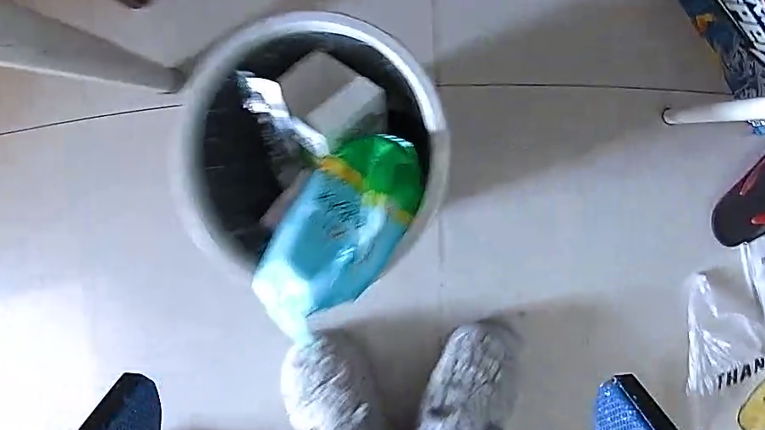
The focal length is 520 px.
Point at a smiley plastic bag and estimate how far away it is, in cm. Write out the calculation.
Position in the image: (335, 240)
Endpoints: (281, 326), (399, 138)
Size in the image = sqrt((399 - 281)^2 + (326 - 138)^2) = 222 px
Physical size: about 18.7 cm
Distance = focal length * physical size / size in the image = 520 * 18.7 / 222 = 43.8 cm
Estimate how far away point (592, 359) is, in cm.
67.8
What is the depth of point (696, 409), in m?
0.597
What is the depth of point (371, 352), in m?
0.728
